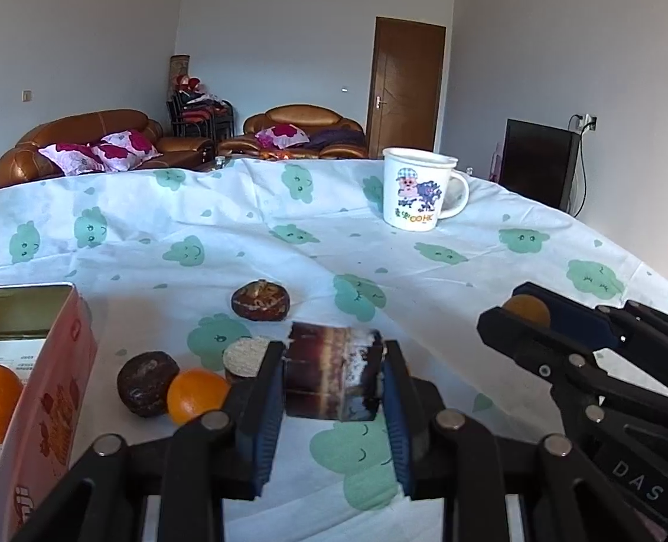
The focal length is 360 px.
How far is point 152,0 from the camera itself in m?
2.92

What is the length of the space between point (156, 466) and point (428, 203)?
0.43m

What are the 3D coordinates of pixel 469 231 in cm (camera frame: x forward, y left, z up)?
(45.5, -18.0, 5.2)

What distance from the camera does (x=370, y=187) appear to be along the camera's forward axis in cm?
53.0

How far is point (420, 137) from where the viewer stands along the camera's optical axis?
421.7cm

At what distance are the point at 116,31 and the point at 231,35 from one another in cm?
156.4

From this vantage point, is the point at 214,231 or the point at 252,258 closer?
the point at 252,258

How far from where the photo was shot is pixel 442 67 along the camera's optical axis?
3.82 metres

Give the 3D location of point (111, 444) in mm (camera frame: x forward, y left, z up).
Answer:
(65, 51, -40)

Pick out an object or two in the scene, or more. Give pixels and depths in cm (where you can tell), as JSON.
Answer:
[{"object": "dark layered cake-like cylinder", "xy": [332, 369], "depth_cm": 10.7}, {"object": "open pink tin", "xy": [48, 329]}, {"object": "white cartoon mug", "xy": [420, 197], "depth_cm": 44.0}, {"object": "dark dried fruit", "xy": [261, 300], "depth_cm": 24.9}, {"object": "dark round fruit", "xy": [147, 383], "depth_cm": 16.2}]

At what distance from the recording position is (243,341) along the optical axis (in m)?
0.19

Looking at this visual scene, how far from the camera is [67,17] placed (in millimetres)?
1851

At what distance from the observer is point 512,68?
2.18m

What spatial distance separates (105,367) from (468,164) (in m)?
3.73

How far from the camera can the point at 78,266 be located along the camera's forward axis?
296mm

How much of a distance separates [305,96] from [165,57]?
6.244 ft

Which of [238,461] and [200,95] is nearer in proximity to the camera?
[238,461]

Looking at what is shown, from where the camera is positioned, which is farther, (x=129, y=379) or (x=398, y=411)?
(x=129, y=379)
